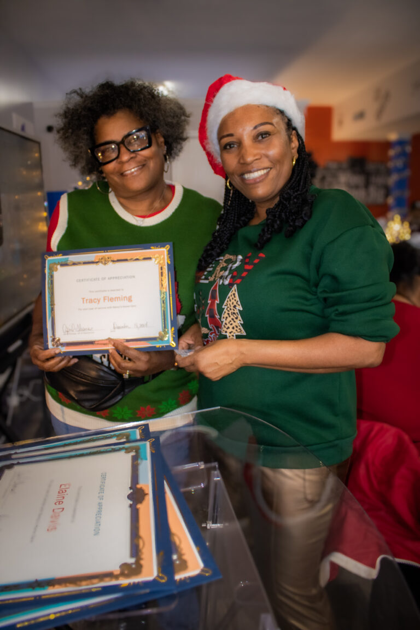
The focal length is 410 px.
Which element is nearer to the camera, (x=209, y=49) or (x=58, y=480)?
(x=58, y=480)

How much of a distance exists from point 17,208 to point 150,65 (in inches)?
139

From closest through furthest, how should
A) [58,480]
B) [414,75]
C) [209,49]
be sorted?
[58,480]
[209,49]
[414,75]

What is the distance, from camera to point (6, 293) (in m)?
2.52

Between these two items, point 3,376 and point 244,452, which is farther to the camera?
point 3,376

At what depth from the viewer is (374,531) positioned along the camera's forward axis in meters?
0.71

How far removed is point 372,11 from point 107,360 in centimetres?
431

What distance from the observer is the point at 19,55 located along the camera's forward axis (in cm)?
415

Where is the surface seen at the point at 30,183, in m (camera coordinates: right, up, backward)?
(-1.24, 0.91, -2.87)

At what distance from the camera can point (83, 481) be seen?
706 millimetres

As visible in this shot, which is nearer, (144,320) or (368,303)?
(368,303)

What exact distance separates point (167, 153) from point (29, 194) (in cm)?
161

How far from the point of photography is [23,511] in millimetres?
653

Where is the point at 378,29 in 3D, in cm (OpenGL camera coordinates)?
(177, 300, -434)

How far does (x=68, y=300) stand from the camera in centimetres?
126

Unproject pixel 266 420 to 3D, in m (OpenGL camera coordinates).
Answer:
(0.16, -0.30, -1.17)

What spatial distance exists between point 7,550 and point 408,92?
7.09m

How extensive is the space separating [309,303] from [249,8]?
3641mm

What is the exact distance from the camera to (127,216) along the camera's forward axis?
1479mm

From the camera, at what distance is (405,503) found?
1350 millimetres

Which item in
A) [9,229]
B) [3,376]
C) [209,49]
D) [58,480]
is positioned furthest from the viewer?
[209,49]

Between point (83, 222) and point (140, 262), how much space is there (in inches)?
14.8

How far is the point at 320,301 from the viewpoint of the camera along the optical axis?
1129 millimetres
